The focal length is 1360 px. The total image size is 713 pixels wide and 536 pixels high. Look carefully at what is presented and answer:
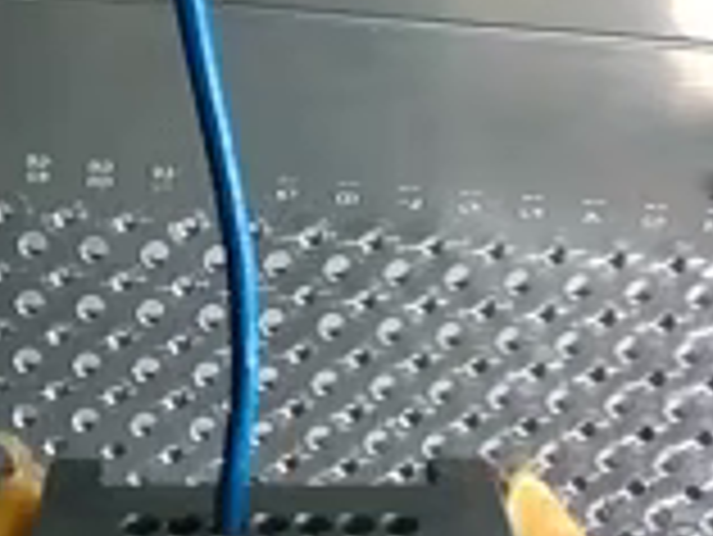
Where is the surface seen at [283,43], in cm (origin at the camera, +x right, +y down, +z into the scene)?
(-2.3, -7.0, 42.9)

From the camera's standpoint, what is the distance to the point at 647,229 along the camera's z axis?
455 mm

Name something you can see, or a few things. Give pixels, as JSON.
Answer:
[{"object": "blue cable", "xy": [211, 143]}]

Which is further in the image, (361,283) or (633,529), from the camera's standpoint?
(633,529)

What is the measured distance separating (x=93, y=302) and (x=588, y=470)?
0.179 m

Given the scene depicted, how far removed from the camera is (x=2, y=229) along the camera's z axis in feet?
1.430

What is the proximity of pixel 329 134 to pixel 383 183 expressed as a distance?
2.4cm

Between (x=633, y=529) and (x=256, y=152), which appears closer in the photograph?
(x=256, y=152)

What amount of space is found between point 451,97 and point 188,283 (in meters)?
0.104

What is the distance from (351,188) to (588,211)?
0.253 ft

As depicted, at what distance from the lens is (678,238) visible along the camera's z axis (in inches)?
17.99

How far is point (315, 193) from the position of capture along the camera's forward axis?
442mm

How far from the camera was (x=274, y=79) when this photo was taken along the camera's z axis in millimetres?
431

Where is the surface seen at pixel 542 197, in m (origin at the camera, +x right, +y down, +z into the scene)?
(0.060, -0.023, 0.449)

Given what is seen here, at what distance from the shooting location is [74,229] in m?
0.438

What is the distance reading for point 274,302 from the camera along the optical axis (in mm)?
450

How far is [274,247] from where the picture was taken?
446mm
